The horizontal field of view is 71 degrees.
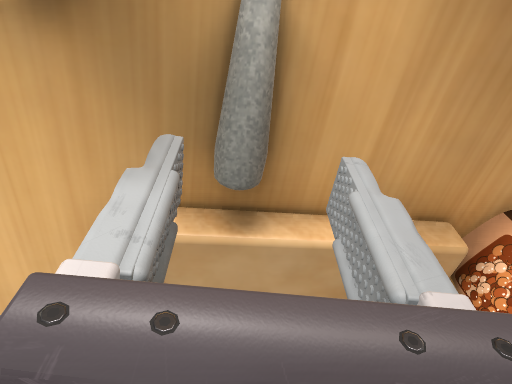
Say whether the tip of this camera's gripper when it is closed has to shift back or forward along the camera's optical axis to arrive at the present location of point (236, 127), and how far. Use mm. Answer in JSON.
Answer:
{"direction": "forward", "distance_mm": 75}

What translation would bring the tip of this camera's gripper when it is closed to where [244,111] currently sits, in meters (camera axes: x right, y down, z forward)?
(-0.009, -0.043, 0.069)

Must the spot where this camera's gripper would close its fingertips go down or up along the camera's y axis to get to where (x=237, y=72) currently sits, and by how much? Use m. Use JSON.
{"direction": "up", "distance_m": 0.065}

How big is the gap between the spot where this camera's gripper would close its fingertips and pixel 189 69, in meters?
0.12

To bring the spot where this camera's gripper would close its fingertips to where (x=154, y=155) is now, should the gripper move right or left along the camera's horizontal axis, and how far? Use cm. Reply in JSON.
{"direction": "left", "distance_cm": 3.7}

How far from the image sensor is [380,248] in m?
0.10

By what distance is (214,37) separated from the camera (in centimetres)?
22.4

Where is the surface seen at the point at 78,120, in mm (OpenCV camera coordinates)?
(-124, -50, 250)

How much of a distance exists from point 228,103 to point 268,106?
26 mm

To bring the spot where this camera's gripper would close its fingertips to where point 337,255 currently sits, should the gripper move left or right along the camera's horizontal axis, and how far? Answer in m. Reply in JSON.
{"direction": "right", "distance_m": 0.029}

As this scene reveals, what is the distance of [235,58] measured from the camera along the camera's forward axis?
21.3 centimetres

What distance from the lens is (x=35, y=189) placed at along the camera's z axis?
281mm

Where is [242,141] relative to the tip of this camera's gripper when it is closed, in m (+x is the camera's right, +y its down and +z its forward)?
(-0.010, -0.026, 0.079)

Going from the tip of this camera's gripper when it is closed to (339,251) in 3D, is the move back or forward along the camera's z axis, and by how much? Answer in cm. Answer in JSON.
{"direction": "back", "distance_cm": 2.1}

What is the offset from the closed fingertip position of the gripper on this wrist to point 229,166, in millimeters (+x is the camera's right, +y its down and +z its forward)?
(-20, -10, 89)

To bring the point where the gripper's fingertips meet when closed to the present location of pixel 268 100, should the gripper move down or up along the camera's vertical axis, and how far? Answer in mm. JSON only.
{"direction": "up", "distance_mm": 51}

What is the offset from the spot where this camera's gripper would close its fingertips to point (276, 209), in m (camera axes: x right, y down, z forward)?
(0.017, 0.023, 0.164)

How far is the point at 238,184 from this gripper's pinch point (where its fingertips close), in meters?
0.10

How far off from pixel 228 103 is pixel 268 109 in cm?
2.6

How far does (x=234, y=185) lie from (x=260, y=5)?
4.46 inches
